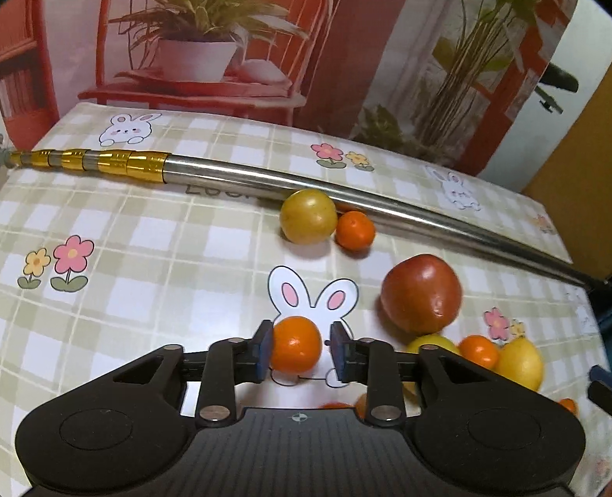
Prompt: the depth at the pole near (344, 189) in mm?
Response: 267 millimetres

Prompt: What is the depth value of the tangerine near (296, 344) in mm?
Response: 168 millimetres

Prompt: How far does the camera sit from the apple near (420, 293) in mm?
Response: 191 millimetres

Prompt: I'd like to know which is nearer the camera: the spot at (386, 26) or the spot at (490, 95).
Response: The spot at (386, 26)

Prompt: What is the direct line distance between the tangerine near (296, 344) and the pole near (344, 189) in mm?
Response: 156 millimetres

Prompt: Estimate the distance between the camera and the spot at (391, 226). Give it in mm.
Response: 287 millimetres

